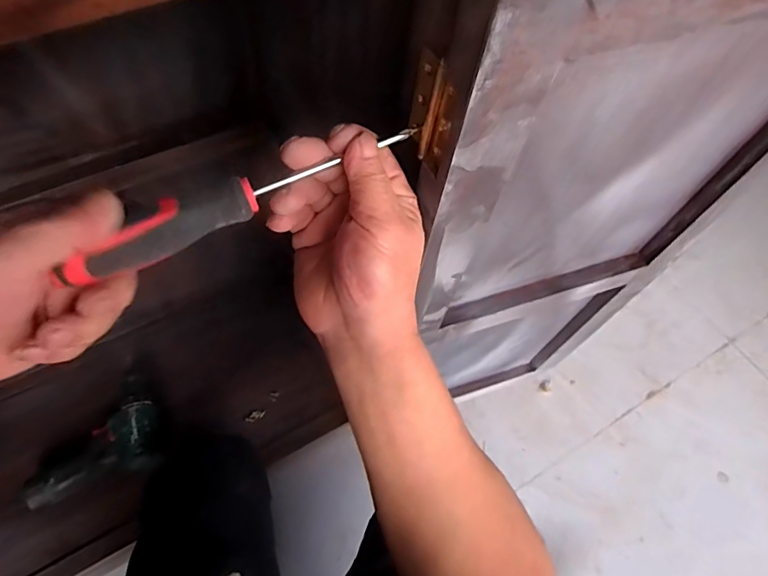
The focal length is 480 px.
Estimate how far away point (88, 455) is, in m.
0.73
